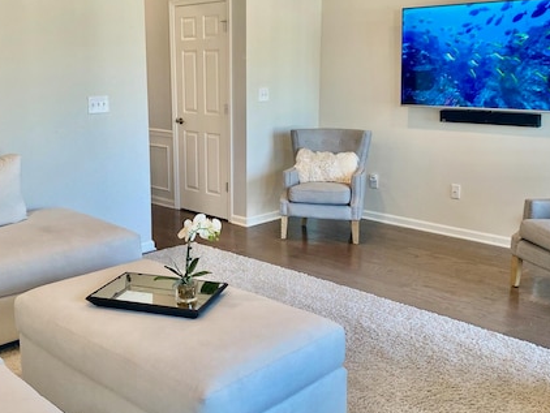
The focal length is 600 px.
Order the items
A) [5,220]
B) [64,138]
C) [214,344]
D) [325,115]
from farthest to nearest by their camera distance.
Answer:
[325,115]
[64,138]
[5,220]
[214,344]

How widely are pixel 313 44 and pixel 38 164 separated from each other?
2.92 m

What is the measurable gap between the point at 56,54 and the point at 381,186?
3.07 m

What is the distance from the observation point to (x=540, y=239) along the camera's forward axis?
3704 millimetres

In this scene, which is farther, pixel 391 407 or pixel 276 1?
pixel 276 1

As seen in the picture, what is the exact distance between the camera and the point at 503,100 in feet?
14.9

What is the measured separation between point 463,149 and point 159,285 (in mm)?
3280

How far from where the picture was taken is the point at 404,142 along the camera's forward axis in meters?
5.28

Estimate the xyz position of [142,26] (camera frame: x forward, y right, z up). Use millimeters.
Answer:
(4217, -953, 1298)

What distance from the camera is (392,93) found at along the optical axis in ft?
17.3

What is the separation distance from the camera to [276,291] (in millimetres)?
3792

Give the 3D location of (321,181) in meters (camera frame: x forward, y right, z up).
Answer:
(5.01, 0.38, 0.21)

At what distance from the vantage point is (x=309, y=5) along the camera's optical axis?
5.52 metres

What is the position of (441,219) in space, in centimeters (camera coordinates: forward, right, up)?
(520, 139, -10)

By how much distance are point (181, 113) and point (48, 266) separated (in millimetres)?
3096

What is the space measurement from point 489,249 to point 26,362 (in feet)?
11.7

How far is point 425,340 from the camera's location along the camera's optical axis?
10.4 ft

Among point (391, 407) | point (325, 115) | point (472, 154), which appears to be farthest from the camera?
point (325, 115)

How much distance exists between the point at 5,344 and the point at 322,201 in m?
2.64

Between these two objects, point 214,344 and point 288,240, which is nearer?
point 214,344

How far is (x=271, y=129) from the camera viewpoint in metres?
5.42

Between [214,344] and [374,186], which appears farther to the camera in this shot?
[374,186]

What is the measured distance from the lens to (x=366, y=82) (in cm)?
543
